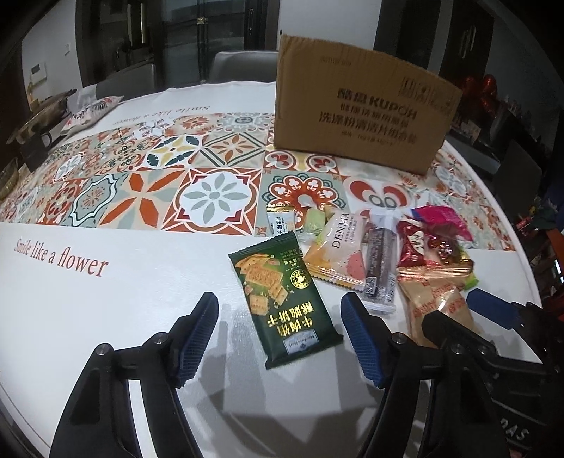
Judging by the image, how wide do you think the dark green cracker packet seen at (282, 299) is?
5cm

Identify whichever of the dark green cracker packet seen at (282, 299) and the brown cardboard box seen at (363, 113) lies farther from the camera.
the brown cardboard box

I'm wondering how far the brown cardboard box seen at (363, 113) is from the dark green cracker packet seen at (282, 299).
22cm

